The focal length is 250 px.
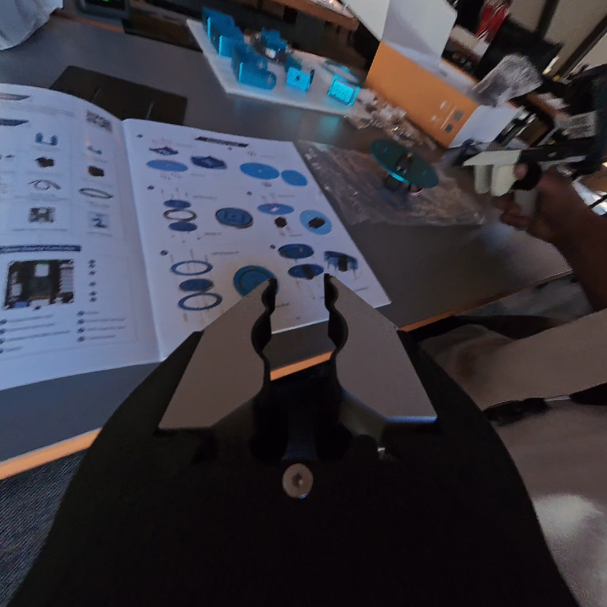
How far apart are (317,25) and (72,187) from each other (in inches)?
58.78

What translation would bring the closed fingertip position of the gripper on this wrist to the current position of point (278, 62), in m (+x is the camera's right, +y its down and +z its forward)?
(-0.053, -0.491, 0.382)

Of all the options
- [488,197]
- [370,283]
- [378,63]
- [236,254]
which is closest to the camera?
[236,254]

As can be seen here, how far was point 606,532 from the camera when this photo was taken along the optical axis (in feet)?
0.497

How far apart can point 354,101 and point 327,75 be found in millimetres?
86

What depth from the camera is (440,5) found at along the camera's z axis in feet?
2.390

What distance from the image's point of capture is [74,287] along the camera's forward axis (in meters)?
0.162

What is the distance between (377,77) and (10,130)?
729mm

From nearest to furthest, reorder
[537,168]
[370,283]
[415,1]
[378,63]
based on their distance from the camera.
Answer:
[370,283]
[537,168]
[378,63]
[415,1]

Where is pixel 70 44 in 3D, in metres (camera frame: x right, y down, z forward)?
(-0.309, -0.343, 0.337)

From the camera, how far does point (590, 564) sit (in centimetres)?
14.7

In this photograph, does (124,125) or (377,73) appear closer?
(124,125)

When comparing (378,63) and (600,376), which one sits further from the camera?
(378,63)

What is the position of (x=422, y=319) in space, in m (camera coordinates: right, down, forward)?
(0.124, 0.017, 0.267)

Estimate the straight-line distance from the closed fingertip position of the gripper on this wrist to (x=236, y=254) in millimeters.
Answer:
105

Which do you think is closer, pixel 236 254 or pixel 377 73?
pixel 236 254

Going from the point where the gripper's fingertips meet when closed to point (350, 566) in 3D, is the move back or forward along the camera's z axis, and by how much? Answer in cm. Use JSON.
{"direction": "back", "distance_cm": 11.3}

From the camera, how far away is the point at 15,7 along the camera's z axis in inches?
11.35

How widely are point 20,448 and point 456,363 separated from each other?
1.150 feet

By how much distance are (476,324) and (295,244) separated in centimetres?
26.6

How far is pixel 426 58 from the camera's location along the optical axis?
0.729m

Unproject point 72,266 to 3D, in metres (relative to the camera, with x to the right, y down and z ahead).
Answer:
(-0.153, -0.025, 0.169)

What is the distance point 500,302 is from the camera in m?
1.445

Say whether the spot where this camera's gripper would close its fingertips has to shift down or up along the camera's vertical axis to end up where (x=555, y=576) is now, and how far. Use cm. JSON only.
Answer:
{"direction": "down", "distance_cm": 5.9}

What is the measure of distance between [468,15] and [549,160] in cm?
474.8

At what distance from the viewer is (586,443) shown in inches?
7.33

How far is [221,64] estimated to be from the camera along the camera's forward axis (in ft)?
1.440
